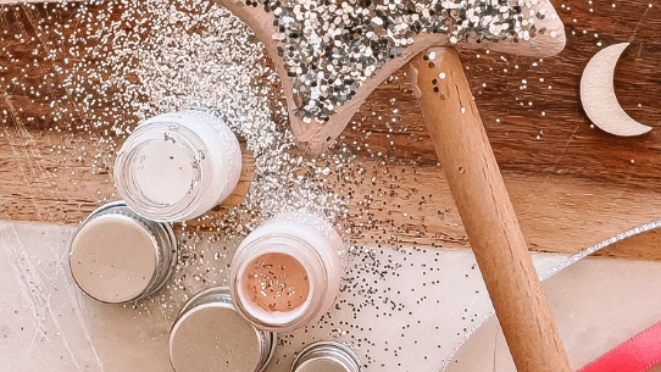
Tell me the distance from the camera to the silver metal jar lid at <217, 344>.
The silver metal jar lid at <217, 344> sits about 0.26m away.
Which is nearer to the camera, would you say: the spot at pixel <477, 182> or the spot at pixel <633, 212>?
It looks like the spot at pixel <477, 182> is nearer.
From the camera, how far is the small glass jar at <178, 165>?
Depth: 0.25m.
I want to know how far the wooden crescent moon is from the camera.
0.27m.
How far off is the spot at pixel <605, 83> from whoever took this picture?
Roughly 0.27m.
How far away does the spot at pixel <514, 84> sit from the point where this was shot?
Its depth is about 0.27m.
